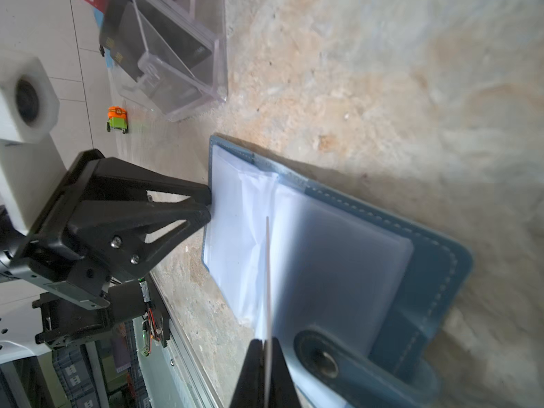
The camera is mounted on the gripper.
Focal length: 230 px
| lens-to-spot at pixel [273, 236] distance | 0.119 meters |
| est. distance the spot at pixel [213, 368] to the spot at pixel [510, 361] | 0.245 meters |
| z offset the spot at pixel [191, 271] from the spot at pixel [329, 100] | 0.151 meters |
| the spot at pixel [397, 43] camera distance | 0.078 meters |
| the spot at pixel [397, 43] → the spot at pixel [273, 236] length | 0.084 meters |
| deeper of the spot at pixel [192, 218] and the spot at pixel [510, 361] | the spot at pixel [192, 218] |
| the spot at pixel [213, 368] depth (from camera) | 0.235 meters |
